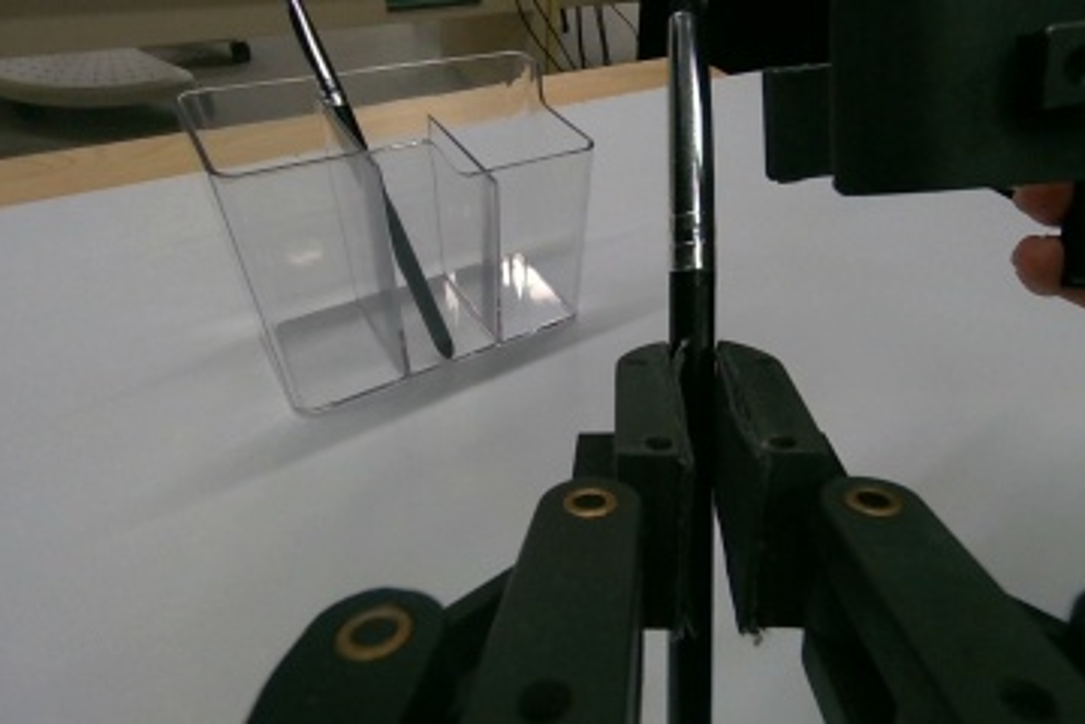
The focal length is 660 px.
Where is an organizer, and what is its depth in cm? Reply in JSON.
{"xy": [483, 197], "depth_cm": 23.1}
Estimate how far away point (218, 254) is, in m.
0.308
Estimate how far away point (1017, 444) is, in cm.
28.0
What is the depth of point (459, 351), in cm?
27.4
